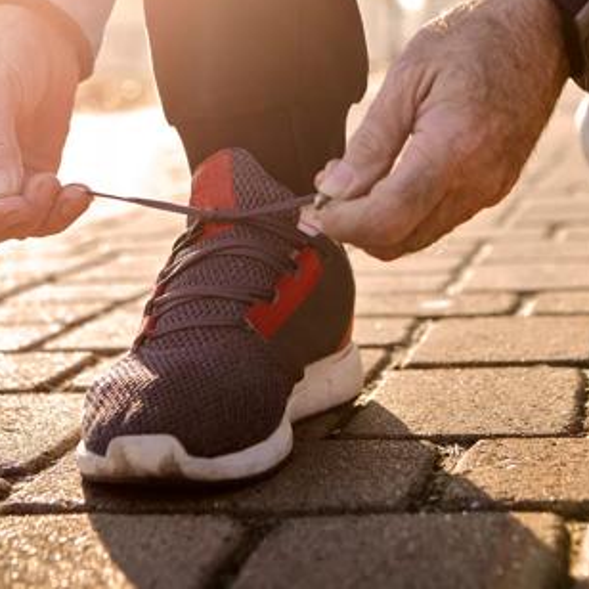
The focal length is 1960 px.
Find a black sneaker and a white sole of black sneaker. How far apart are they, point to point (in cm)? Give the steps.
Black sneaker: pixel (226, 341), depth ≈ 97.7 cm
White sole of black sneaker: pixel (228, 465), depth ≈ 93.7 cm
Offset in the image plane ≈ 5.7 cm
Depth offset = 97.7 - 93.7 = 4.0 cm
Straight-line distance = sqrt(offset in the image plane^2 + depth offset^2) = sqrt(5.7^2 + 4.0^2) = 7.0 cm
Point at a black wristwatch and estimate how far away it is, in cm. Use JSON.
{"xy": [578, 10], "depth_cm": 84.3}
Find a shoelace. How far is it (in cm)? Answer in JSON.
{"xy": [213, 251], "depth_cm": 101.5}
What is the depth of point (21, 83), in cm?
99.9
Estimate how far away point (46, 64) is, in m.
1.041
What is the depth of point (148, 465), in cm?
92.9
